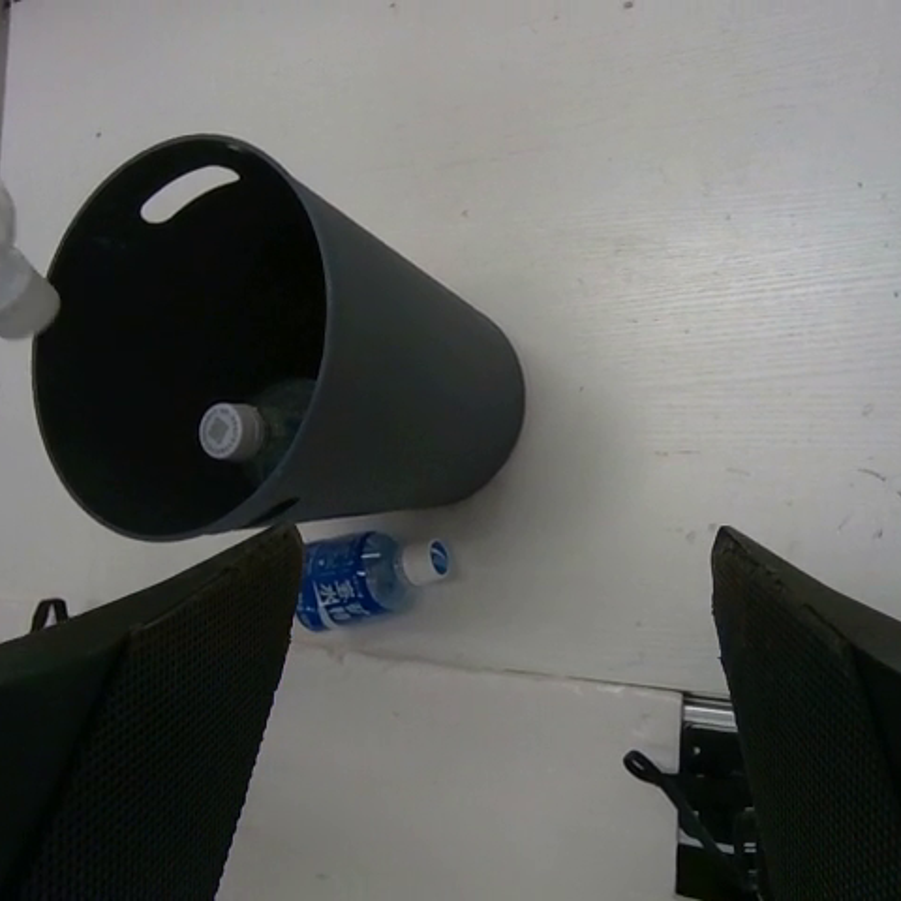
To set a cup down as far from the white cap at pixel (231, 427) as possible, which side of the image should it go on, right or left? -> Right
Which way should the dark bin at pixel (241, 295) slide to reach the farther side edge of the photo, left or right? -> Right
Swinging the camera right or left would put the white cap at pixel (231, 427) farther from the centre of view. Which is it? -> Right
